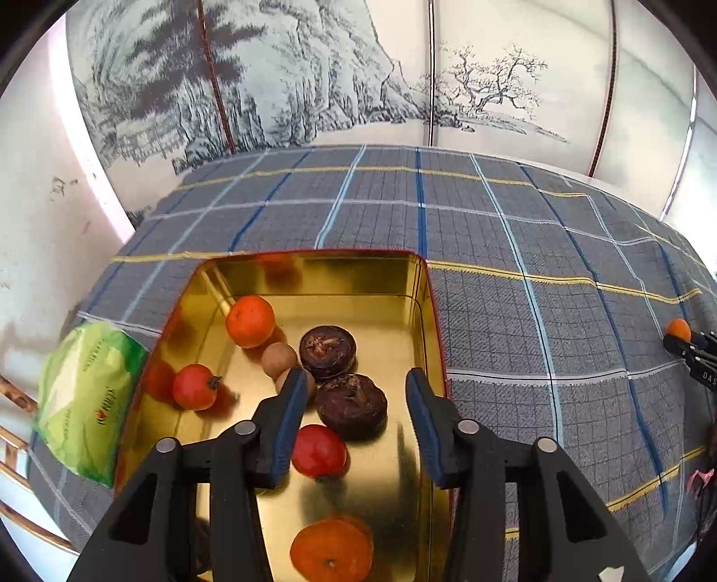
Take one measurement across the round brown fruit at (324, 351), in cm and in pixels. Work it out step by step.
Physical size ≈ 3.7 cm
Opposite edges: (301, 361), (354, 339)
Size in the image = √((354 - 301)² + (361 - 339)²) = 57 px
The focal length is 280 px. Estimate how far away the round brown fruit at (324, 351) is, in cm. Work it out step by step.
Distance from the camera = focal length · physical size / size in the image = 280 · 3.7 / 57 = 18.2 cm
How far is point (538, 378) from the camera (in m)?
0.167
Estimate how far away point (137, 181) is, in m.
0.584
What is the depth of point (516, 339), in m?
0.190
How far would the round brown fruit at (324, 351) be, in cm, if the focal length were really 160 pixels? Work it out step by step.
Distance from the camera = focal length · physical size / size in the image = 160 · 3.7 / 57 = 10.4 cm
